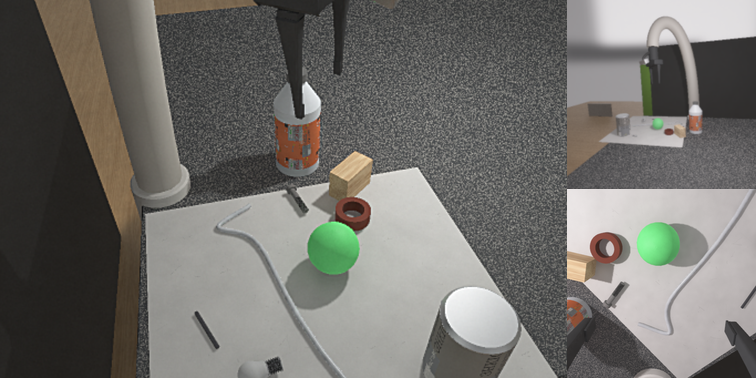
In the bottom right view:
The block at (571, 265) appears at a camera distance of 35.3 centimetres.
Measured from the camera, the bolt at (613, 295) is 39.9 centimetres away.
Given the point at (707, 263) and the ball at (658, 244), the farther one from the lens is the point at (707, 263).
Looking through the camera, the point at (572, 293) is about 41.9 centimetres away.
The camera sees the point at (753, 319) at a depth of 40.5 centimetres.
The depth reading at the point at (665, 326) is 42.3 centimetres.
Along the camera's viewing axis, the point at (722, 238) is 36.3 centimetres out.
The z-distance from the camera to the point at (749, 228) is 36.0 centimetres.
